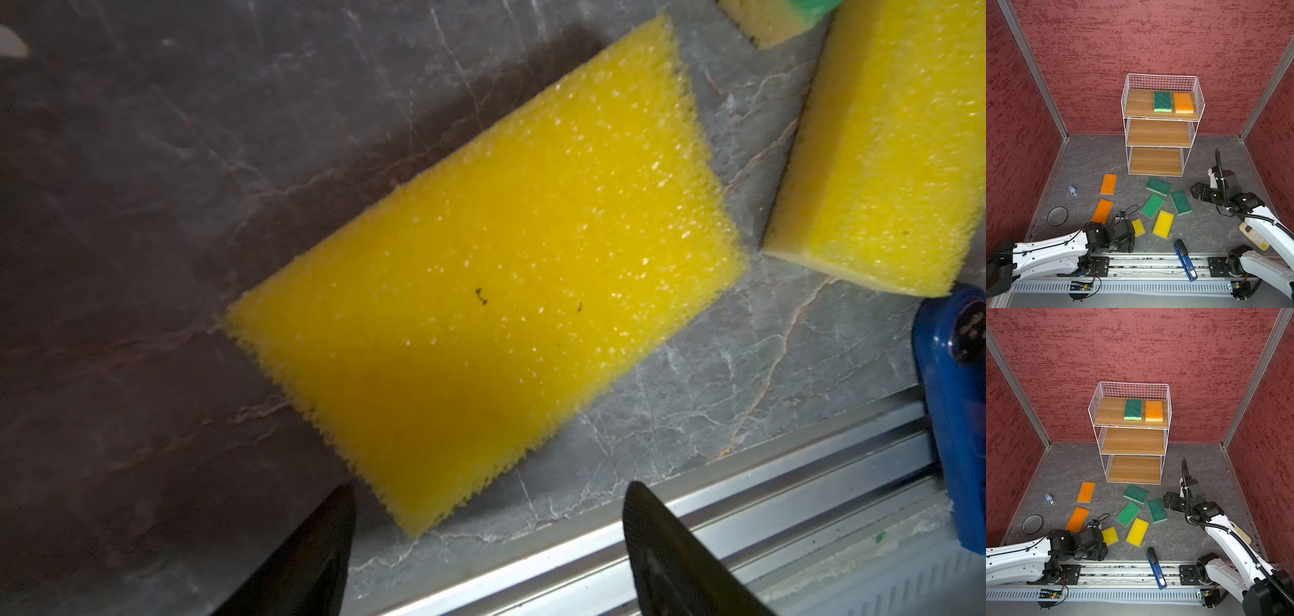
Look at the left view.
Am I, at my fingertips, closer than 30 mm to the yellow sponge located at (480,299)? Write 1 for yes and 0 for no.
0

